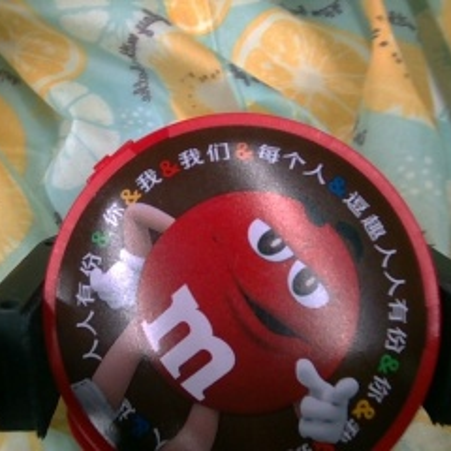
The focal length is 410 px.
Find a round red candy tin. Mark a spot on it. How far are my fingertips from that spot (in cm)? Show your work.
Where the fingertips would meet: pixel (223, 256), depth ~ 11.2 cm
Round red candy tin: pixel (243, 320), depth ~ 5.7 cm
Ahead = object depth - fingertip depth = 5.7 - 11.2 = -5.5 cm
Right of the fingertips ~ -0.2 cm
Down from the fingertips ~ 0.5 cm
Distance = sqrt(ahead**2 + right**2 + down**2) = sqrt((-5.5)**2 + (-0.2)**2 + 0.5**2) = 5.5 cm
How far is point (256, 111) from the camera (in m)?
0.121
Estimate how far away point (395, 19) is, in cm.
13.4
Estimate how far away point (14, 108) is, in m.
0.144
